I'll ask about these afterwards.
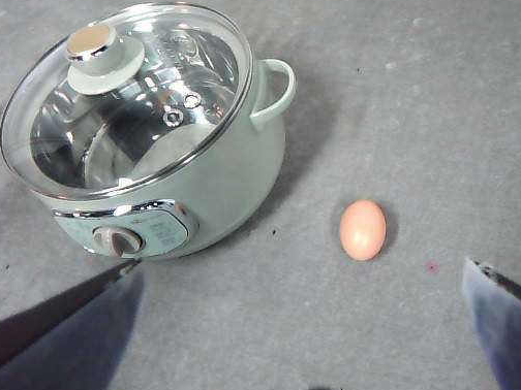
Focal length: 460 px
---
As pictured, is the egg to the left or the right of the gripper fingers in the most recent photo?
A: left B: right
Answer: B
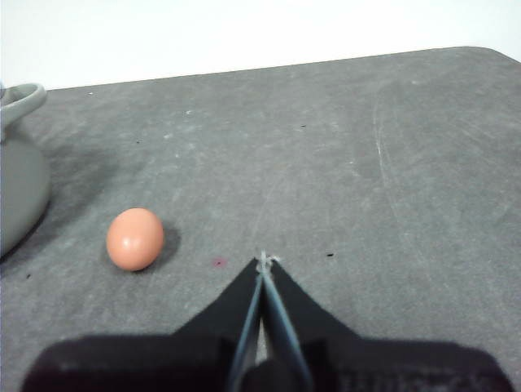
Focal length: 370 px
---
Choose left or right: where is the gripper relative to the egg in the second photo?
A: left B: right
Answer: B
